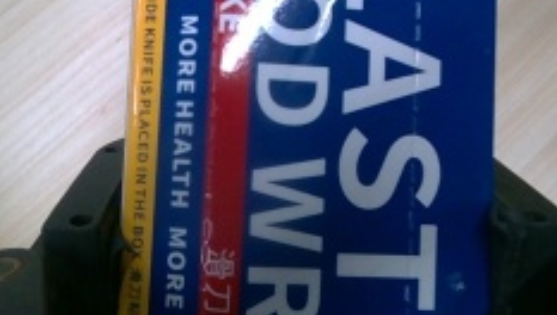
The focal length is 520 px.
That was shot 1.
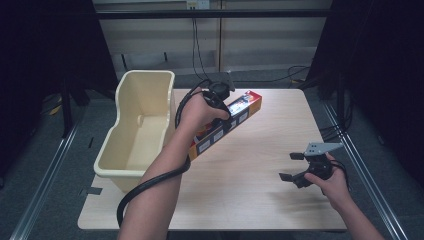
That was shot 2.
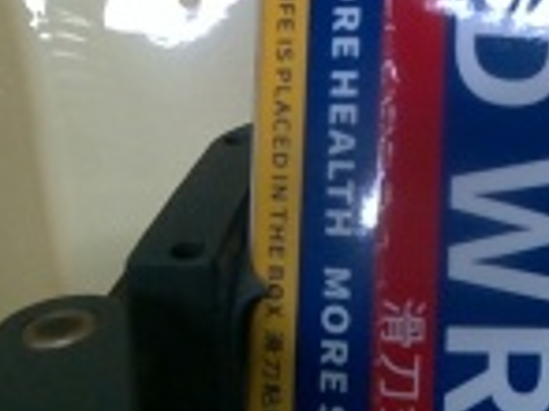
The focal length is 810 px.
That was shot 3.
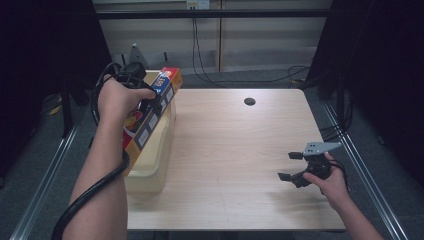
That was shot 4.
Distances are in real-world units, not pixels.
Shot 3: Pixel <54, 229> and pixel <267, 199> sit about 11.3 in from each other.
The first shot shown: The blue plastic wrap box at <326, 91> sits 3.0 in from the camera.
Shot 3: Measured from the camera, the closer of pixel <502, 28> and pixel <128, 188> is pixel <502, 28>.
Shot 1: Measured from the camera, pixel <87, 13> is 9.8 in away.
